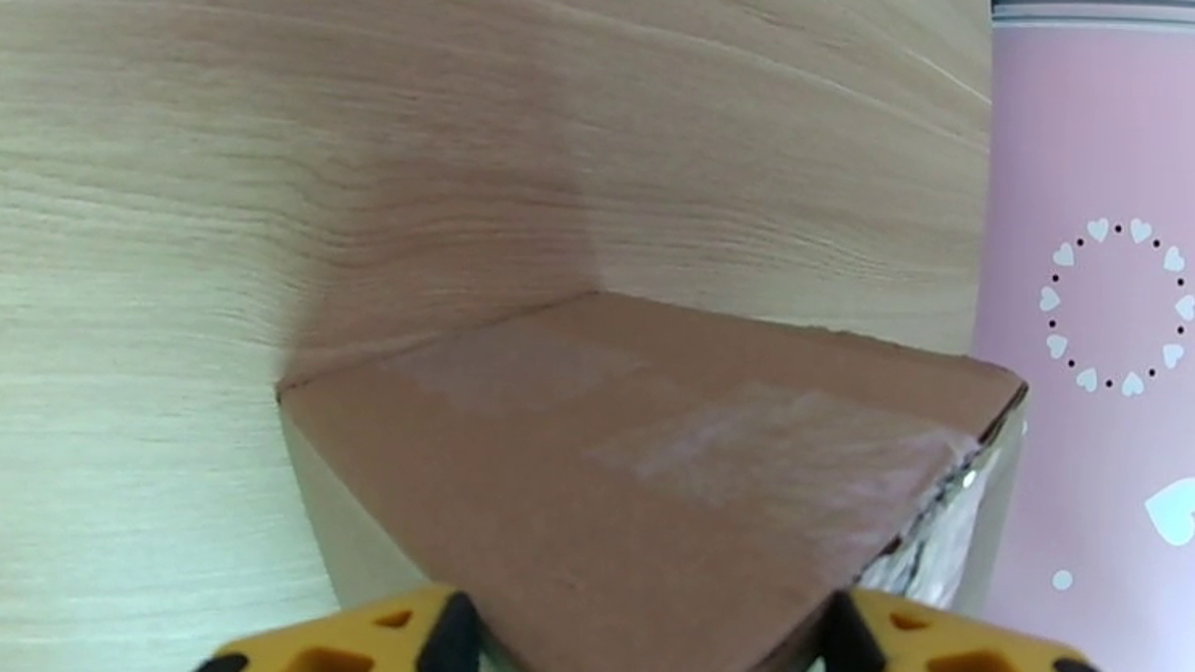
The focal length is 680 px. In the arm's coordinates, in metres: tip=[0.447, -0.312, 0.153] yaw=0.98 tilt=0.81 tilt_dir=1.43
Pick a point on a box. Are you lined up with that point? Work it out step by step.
Box: at (649, 484)
Where the gripper would land, going straight down: (660, 620)
Error right in the image ~ 0.022 m
Error up in the image ~ 0.008 m
Image right, in the arm's axes = (cos(yaw), sin(yaw)) = (cos(0.98), sin(0.98)) = (0.557, 0.830)
Image up, in the arm's axes = (-sin(yaw), cos(yaw)) = (-0.830, 0.557)
Move = error right * image right + error up * image up = 0.022 * (0.557, 0.830) + 0.008 * (-0.830, 0.557) = (0.006, 0.023) m
Target = tip + move = (0.447, -0.312) + (0.006, 0.023) = (0.453, -0.289) m
Distance to move = sqrt(0.006**2 + 0.023**2) = 0.024 m
Lined up (within 0.02 m)? 0.024 >= 0.02, so no
